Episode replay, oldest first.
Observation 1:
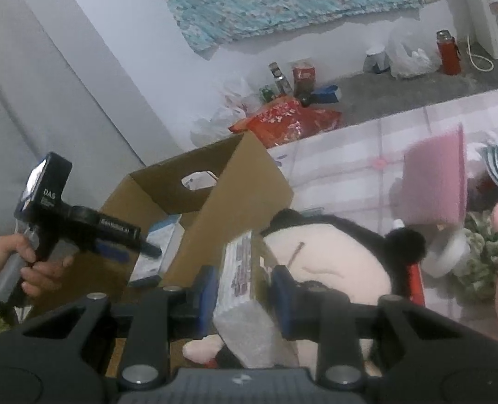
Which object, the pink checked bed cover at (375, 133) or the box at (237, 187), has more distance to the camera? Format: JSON {"estimate": "pink checked bed cover"}
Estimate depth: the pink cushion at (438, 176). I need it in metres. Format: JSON {"estimate_m": 0.274}
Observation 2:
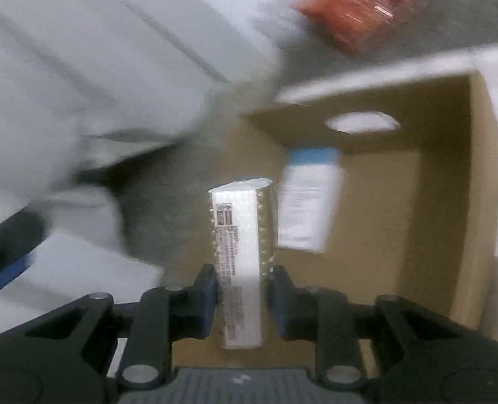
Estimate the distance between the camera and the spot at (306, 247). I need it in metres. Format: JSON {"estimate_m": 0.411}
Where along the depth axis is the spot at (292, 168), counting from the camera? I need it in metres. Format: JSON {"estimate_m": 0.471}
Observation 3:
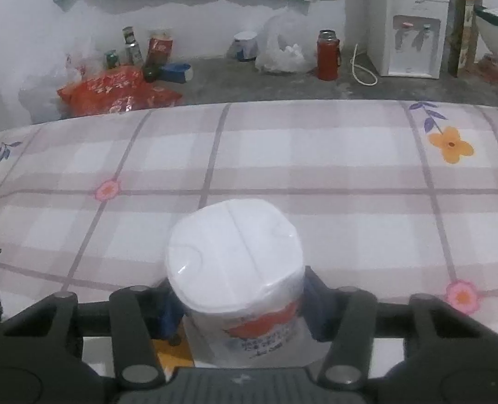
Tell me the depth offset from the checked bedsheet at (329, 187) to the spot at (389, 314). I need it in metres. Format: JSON {"estimate_m": -0.130}
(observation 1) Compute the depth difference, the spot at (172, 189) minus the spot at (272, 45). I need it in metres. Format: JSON {"estimate_m": -1.106}
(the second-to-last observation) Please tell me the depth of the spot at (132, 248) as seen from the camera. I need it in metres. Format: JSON {"estimate_m": 1.539}
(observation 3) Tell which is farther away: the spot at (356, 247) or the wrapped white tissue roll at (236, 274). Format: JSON {"estimate": "spot at (356, 247)"}
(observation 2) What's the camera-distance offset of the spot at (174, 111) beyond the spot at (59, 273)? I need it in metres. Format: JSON {"estimate_m": 0.433}
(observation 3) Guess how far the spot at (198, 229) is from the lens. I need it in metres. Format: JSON {"estimate_m": 0.115}
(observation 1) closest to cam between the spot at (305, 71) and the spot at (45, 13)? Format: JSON {"estimate": "spot at (45, 13)"}
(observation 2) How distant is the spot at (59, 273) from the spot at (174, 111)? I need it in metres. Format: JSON {"estimate_m": 0.841}
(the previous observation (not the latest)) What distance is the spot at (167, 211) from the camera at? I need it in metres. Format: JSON {"estimate_m": 1.457}
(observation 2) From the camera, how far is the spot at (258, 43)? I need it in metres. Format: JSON {"estimate_m": 1.343}
